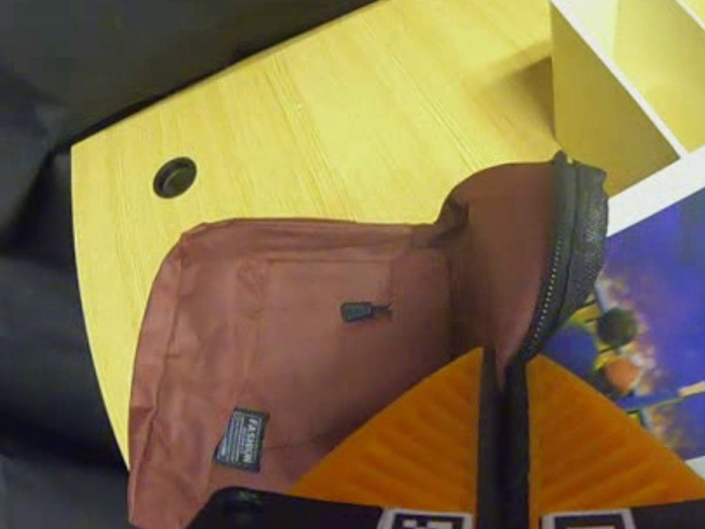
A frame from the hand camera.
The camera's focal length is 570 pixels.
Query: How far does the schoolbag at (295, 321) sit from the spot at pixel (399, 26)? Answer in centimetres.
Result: 43.0
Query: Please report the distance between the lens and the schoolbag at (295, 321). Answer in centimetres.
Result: 37.7
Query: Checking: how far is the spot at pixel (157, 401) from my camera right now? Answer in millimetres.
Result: 360
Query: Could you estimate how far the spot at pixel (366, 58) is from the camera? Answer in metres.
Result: 0.589
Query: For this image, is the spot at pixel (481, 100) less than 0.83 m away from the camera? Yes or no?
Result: yes
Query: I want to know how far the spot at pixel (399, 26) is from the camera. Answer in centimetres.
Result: 59.9
